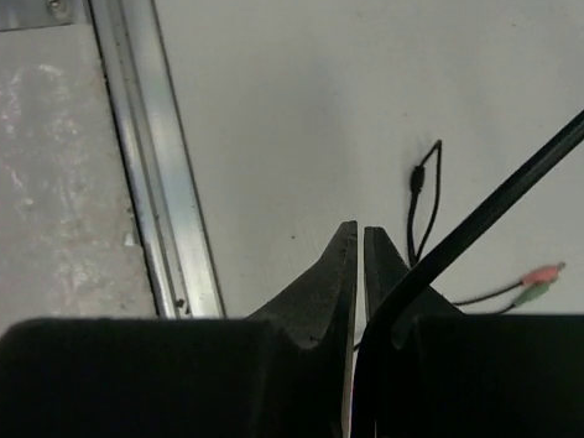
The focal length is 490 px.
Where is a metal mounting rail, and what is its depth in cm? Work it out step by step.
Pixel: (147, 130)
Edge pixels: (113, 103), (172, 90)
Size in pixels = √((172 − 113)² + (103 − 90)²) = 60 px
True size ≈ 3.8 cm
Distance = focal length × true size / size in pixels = 490 × 3.8 / 60 = 31.0 cm
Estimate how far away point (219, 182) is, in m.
0.33
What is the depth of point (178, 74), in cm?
33.1
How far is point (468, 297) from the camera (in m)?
0.37
